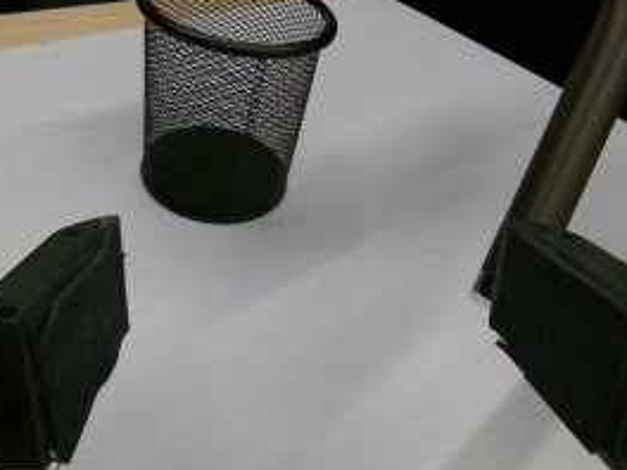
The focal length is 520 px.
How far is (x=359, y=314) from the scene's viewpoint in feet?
0.814

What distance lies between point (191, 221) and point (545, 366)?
0.680 feet

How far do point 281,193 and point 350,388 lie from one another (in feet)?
0.385

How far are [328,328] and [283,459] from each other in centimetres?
6.6

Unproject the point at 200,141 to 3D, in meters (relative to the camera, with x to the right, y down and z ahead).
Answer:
(-0.052, -0.043, 0.237)

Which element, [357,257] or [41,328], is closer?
[41,328]

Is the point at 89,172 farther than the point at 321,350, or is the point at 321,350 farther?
the point at 89,172

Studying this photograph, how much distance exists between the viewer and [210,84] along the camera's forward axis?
0.711 feet

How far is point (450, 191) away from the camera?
1.123ft

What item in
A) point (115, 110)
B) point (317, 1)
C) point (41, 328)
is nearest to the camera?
point (41, 328)

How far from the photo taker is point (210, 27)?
0.883ft

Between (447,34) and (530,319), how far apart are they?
523 millimetres

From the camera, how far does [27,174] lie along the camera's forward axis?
0.860ft

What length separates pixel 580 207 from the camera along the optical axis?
0.365 metres

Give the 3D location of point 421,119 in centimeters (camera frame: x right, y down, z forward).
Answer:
(8.2, -8.8, 40.5)

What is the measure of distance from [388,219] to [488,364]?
0.100 meters

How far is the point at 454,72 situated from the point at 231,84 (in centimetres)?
32.5

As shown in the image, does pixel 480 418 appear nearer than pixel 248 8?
Yes

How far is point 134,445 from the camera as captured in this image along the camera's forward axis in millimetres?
178

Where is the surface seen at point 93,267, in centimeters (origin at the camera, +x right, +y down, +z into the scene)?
(-3.8, 0.6, 8.7)

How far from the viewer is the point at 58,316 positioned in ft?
0.242

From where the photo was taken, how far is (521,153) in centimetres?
40.2

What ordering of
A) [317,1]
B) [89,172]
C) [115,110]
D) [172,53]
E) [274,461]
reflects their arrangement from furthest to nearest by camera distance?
[115,110] > [89,172] > [317,1] > [172,53] > [274,461]
